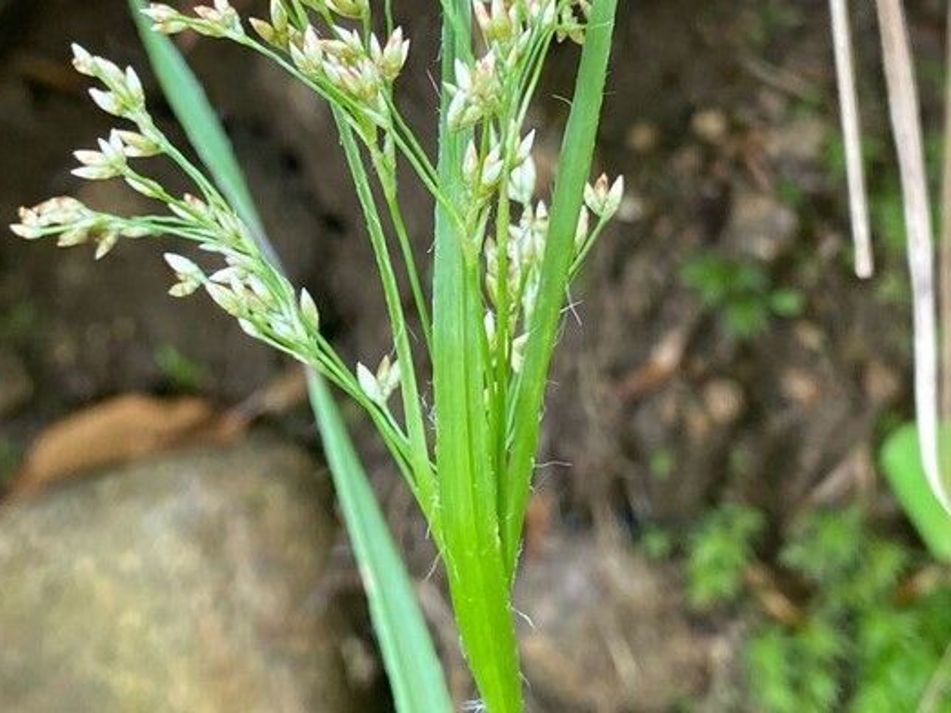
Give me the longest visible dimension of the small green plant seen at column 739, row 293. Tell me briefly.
Roughly 0.02 m.

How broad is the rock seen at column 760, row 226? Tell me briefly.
Around 0.01 m across.

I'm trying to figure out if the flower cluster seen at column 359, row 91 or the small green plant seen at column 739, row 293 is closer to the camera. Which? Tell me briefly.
The flower cluster, I think.

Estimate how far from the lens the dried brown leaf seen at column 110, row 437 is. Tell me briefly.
About 0.35 m from the camera.

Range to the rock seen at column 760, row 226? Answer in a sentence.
It's 0.32 m away.

